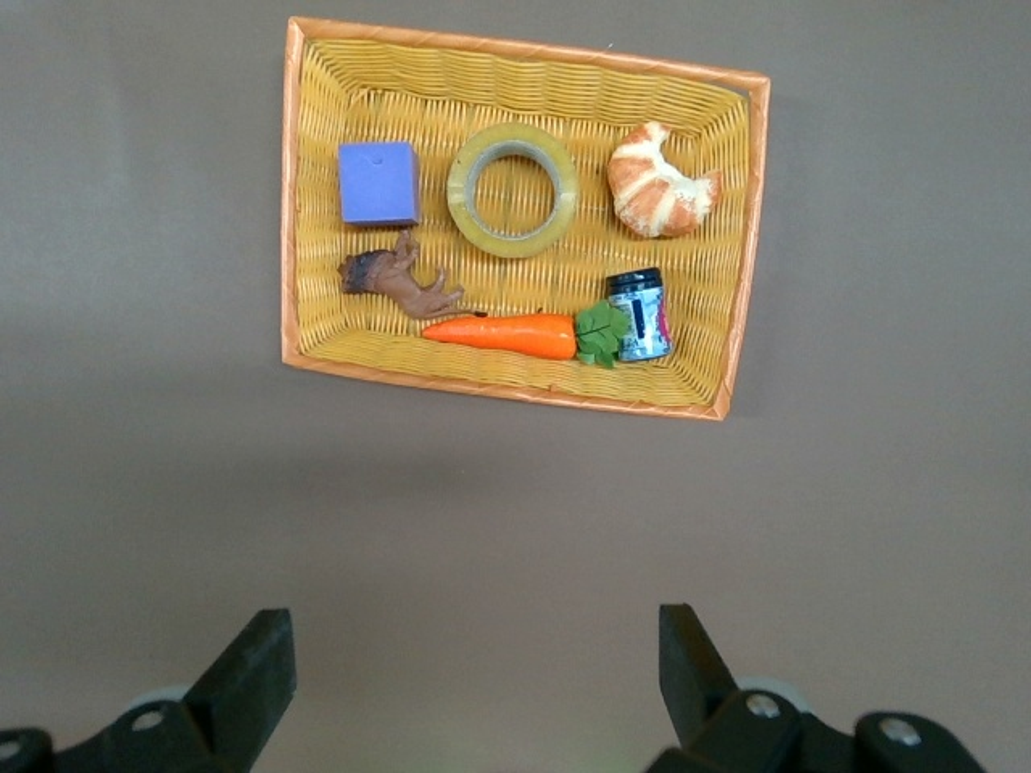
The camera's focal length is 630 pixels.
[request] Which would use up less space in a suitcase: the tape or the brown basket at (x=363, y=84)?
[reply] the tape
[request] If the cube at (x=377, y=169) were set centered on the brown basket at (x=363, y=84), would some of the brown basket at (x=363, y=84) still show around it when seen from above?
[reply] yes
